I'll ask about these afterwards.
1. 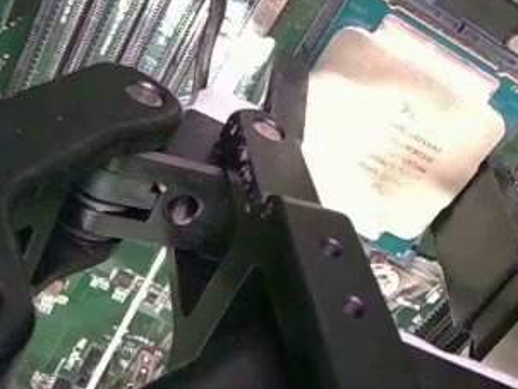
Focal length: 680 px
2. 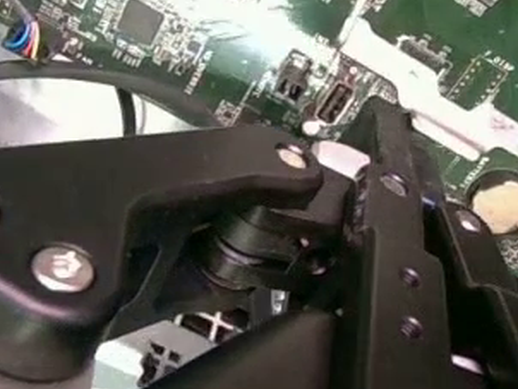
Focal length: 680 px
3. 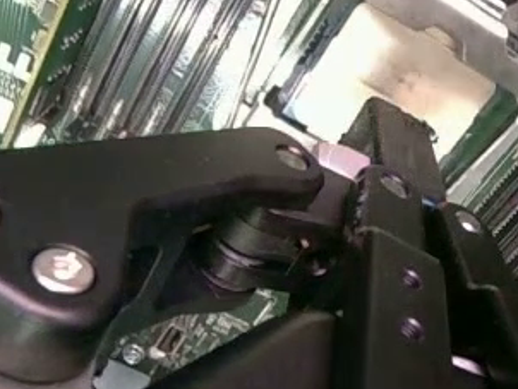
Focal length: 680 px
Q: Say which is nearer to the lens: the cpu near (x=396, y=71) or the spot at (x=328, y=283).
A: spot at (x=328, y=283)
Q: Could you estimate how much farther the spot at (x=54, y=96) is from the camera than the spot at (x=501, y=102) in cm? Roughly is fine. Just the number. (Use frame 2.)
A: 4
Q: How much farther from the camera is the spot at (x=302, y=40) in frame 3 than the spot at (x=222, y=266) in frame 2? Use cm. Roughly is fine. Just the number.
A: 7
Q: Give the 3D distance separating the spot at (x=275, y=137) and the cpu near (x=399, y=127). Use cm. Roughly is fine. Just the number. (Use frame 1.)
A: 5
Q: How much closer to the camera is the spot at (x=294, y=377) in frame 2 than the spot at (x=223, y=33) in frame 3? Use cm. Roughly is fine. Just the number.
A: 11
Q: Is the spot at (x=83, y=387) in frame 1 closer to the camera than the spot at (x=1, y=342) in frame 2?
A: no
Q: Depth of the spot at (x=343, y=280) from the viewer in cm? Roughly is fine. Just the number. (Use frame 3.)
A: 9
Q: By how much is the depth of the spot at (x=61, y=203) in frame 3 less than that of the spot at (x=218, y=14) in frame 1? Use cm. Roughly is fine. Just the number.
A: 7
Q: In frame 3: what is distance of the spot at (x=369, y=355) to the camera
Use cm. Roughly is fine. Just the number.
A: 7
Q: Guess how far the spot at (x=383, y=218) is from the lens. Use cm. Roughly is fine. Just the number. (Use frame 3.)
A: 11
